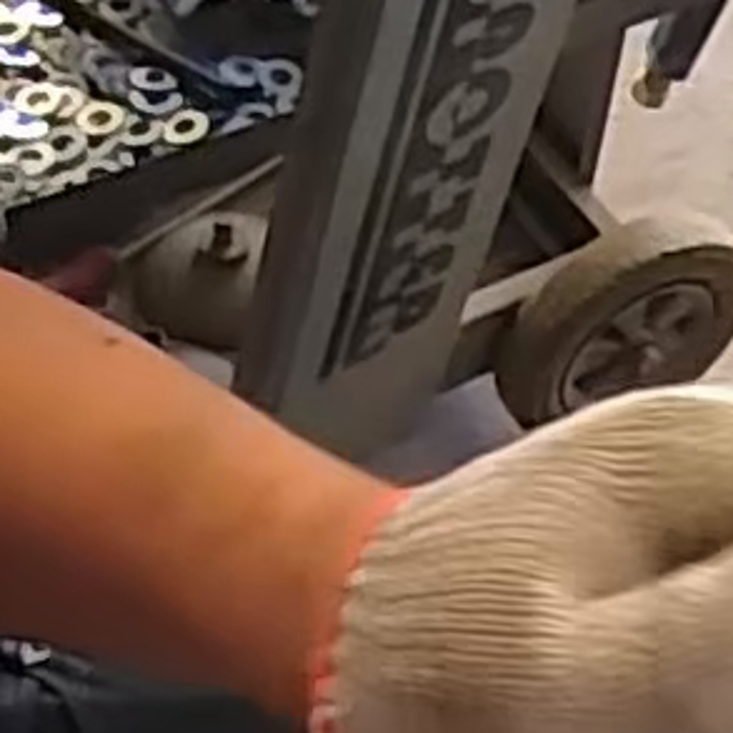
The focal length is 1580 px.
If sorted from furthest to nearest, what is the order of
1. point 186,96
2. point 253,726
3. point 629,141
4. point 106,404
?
point 629,141 → point 186,96 → point 253,726 → point 106,404

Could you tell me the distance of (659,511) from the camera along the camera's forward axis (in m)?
0.247

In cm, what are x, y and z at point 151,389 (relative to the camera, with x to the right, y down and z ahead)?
(-5.2, 0.5, 39.2)

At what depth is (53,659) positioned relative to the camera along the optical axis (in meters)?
0.642

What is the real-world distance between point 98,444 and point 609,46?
0.695 metres

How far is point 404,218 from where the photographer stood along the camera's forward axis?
86.2 cm

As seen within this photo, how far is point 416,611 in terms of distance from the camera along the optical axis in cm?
26.9

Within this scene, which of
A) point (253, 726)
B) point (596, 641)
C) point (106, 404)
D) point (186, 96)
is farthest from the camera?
point (186, 96)

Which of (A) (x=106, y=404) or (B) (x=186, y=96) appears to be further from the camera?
(B) (x=186, y=96)

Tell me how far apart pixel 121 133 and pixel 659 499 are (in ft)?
1.938

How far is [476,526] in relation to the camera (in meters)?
0.267

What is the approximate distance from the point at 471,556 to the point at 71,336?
0.189 m

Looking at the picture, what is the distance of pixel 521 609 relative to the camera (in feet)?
0.820

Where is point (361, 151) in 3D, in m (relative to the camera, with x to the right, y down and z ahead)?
(-0.003, -0.111, 0.810)

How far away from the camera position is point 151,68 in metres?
0.821

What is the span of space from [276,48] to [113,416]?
1.616ft

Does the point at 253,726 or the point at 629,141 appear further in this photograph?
the point at 629,141

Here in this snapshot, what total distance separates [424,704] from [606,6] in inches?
26.42

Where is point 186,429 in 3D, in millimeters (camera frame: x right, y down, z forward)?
(-40, 14, 364)

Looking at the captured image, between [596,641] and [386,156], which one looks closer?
[596,641]

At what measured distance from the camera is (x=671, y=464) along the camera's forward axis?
0.249 m

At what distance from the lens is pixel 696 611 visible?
0.736 feet

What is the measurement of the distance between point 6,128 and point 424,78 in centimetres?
20.9
